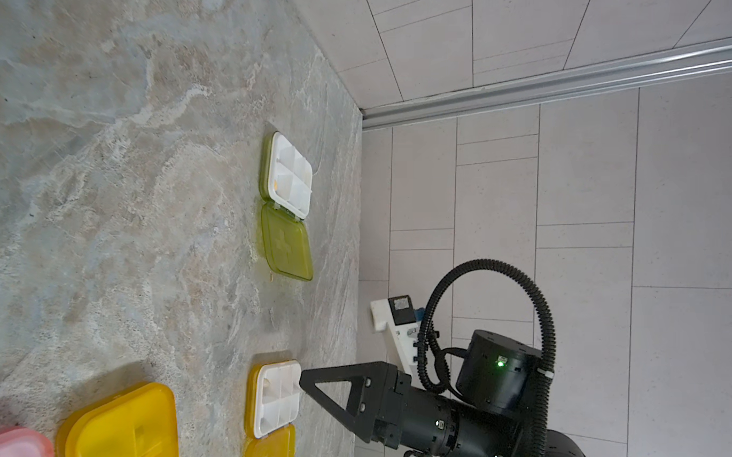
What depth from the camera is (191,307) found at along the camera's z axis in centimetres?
25.1

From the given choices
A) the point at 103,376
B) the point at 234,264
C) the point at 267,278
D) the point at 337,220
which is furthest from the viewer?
the point at 337,220

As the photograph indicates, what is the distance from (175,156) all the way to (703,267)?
2.403 feet

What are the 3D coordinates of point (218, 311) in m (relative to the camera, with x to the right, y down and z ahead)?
(-0.126, 0.066, 0.282)

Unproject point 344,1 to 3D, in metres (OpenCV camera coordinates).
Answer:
(-0.034, -0.266, 0.493)

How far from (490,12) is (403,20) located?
0.108 meters

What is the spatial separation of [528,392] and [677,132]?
0.496m

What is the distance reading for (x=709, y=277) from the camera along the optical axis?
0.622 meters

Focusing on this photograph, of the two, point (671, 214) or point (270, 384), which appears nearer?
point (270, 384)

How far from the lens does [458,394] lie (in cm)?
38.5

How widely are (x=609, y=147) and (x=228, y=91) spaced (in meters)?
0.612

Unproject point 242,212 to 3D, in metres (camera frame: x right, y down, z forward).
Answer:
(-0.118, -0.013, 0.325)

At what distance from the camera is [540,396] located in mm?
359

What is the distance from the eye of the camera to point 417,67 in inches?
25.19

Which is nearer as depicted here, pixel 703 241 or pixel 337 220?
pixel 337 220

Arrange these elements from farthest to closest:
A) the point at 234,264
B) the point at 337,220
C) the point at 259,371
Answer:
1. the point at 337,220
2. the point at 259,371
3. the point at 234,264

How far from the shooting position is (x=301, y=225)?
42.7cm

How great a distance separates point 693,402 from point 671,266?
189 mm

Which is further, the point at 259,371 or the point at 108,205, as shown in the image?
the point at 259,371

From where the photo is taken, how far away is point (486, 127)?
726 mm

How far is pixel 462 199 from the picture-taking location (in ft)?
2.379

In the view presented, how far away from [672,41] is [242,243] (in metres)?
0.663

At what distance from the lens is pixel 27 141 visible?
0.151 meters
